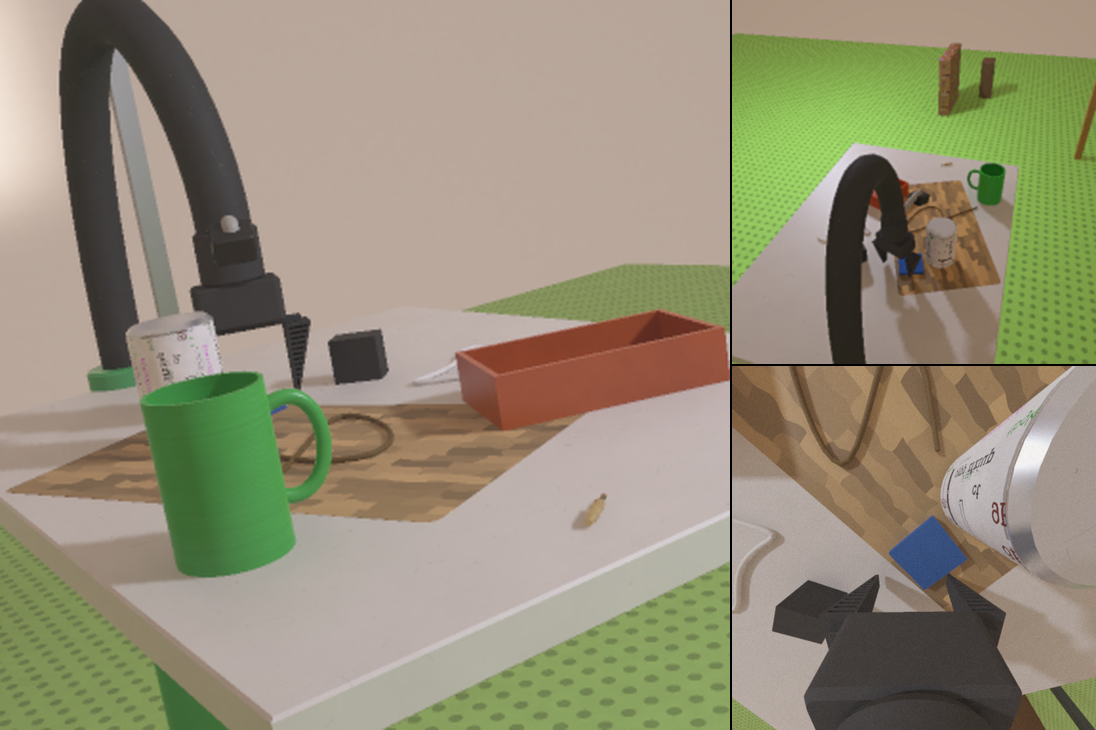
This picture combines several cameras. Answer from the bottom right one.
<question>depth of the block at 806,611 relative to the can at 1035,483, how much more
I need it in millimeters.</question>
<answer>98 millimeters</answer>
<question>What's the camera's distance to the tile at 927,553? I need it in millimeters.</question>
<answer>153 millimeters</answer>
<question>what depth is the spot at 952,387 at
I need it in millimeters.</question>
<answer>116 millimeters</answer>
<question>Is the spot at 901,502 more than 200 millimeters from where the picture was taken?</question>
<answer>No</answer>
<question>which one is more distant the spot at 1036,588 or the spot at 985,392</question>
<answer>The spot at 1036,588</answer>
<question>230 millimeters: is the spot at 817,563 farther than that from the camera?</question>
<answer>No</answer>
